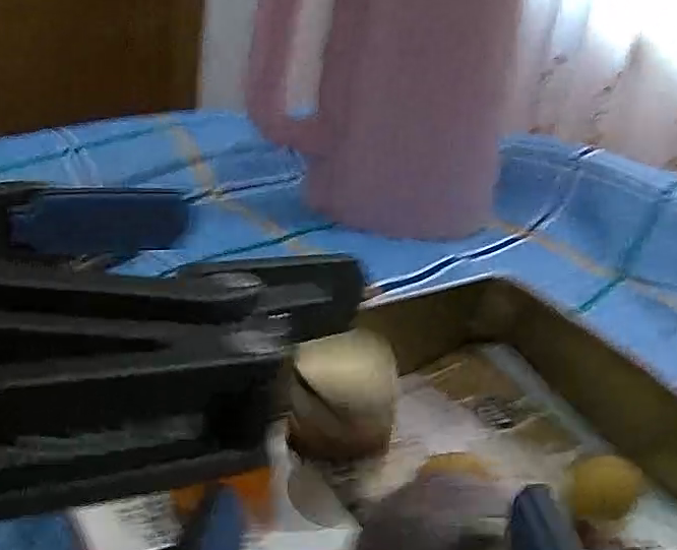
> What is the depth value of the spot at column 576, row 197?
The spot at column 576, row 197 sits about 0.427 meters away.
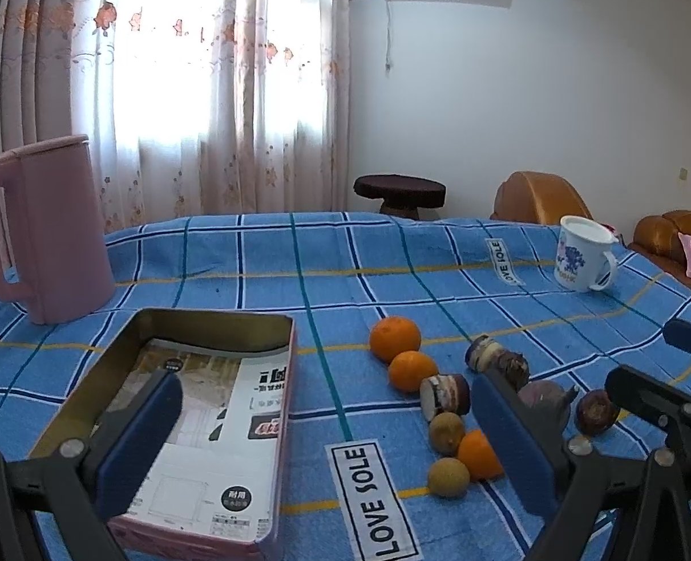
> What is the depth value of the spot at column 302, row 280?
The spot at column 302, row 280 sits about 0.441 meters away.
